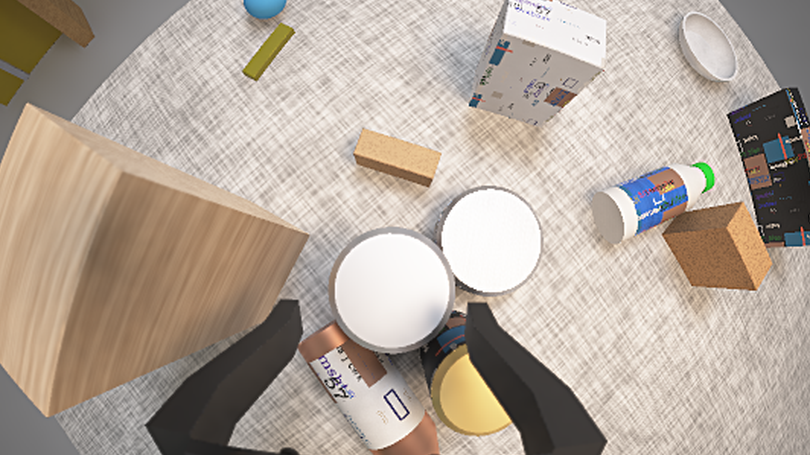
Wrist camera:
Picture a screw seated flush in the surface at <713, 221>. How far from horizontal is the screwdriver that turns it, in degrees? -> approximately 0 degrees
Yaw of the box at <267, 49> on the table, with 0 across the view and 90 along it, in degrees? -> approximately 58 degrees
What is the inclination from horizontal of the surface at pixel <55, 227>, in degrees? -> approximately 0 degrees
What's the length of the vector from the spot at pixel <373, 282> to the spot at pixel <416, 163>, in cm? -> approximately 12 centimeters
